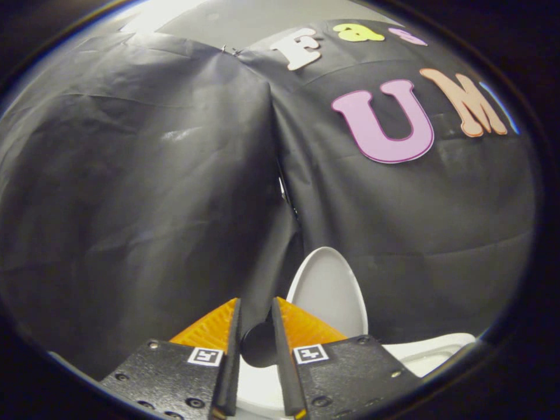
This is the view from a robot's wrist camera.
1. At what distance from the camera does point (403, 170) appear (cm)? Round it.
~40 cm.
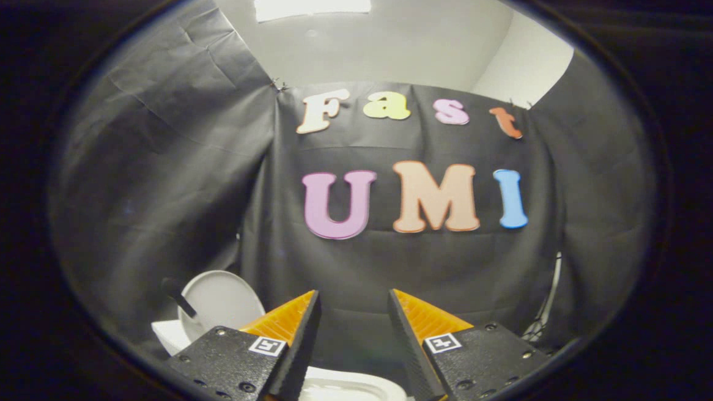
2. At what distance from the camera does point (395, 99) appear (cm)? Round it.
~88 cm.
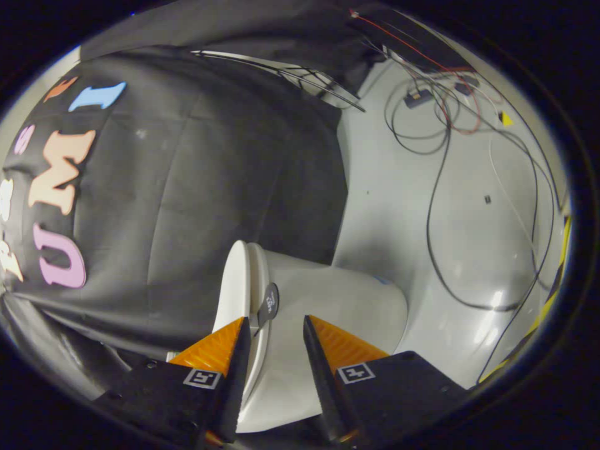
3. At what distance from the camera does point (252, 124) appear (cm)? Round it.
~55 cm.
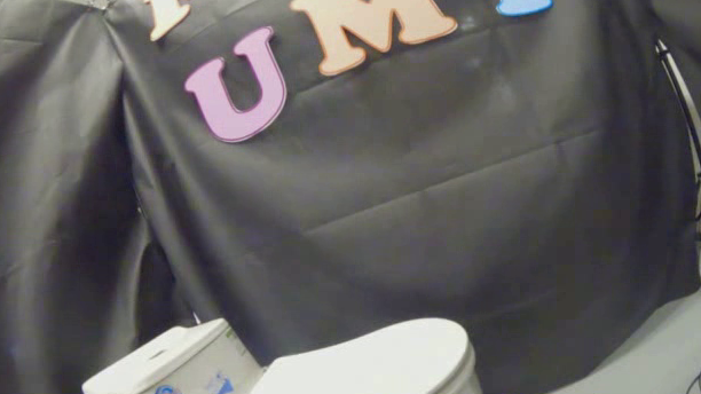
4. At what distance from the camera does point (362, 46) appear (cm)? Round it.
~79 cm.
